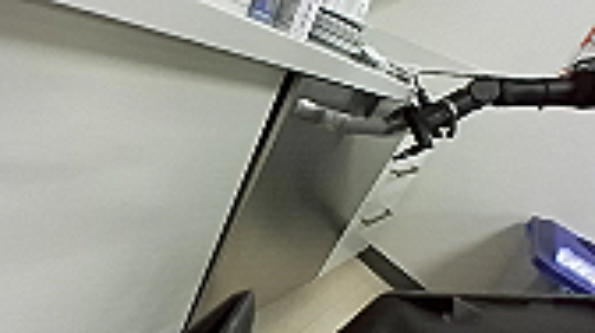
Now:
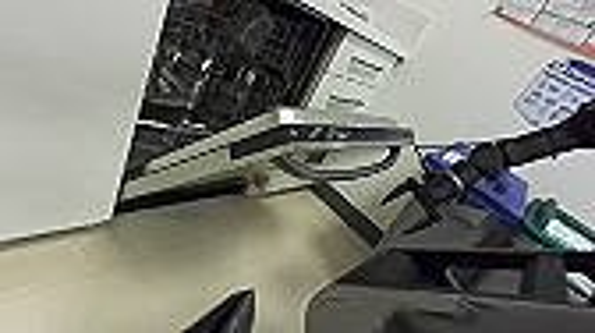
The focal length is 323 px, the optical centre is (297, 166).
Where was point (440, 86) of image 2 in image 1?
hidden
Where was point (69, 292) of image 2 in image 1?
out of view
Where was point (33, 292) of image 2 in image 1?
out of view
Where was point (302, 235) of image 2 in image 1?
hidden
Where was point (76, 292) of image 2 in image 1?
out of view
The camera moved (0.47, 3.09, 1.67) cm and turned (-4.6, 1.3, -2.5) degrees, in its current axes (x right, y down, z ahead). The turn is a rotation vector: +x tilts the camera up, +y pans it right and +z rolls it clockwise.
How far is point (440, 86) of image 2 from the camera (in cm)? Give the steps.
Match in image 1: hidden, so can't triangulate
Depth ≈ 140.2 cm
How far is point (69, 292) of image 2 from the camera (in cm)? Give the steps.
Match in image 1: out of view, so can't triangulate
Depth ≈ 85.7 cm
